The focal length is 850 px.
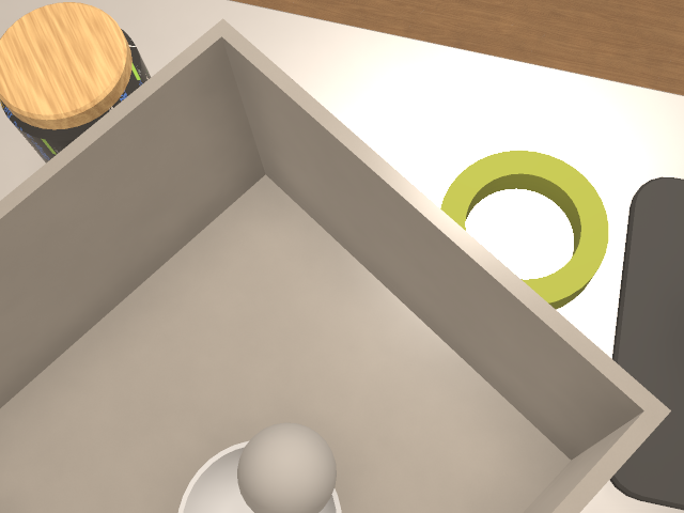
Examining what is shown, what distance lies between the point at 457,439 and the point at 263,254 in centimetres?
18.1

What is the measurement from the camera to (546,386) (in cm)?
46.0

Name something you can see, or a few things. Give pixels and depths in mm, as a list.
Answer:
- ball (286,470): 462 mm

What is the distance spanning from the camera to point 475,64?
0.639 metres

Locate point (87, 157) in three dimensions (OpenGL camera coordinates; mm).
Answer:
(-133, 51, -444)

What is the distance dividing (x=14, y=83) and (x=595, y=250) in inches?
14.61

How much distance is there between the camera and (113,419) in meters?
0.557

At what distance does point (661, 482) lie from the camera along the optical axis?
0.517 metres

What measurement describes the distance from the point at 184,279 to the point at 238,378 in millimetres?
81

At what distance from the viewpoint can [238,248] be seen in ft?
1.950

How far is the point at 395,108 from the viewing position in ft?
2.067

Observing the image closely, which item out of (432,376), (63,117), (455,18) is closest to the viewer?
(63,117)

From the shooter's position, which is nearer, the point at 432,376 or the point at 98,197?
the point at 98,197

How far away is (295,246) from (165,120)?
0.153 metres

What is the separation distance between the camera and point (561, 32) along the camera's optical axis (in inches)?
64.57

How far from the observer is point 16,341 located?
1.705ft

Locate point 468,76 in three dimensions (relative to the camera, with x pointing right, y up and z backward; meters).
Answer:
(0.094, 0.134, -0.636)

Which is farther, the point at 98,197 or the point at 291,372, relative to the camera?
the point at 291,372
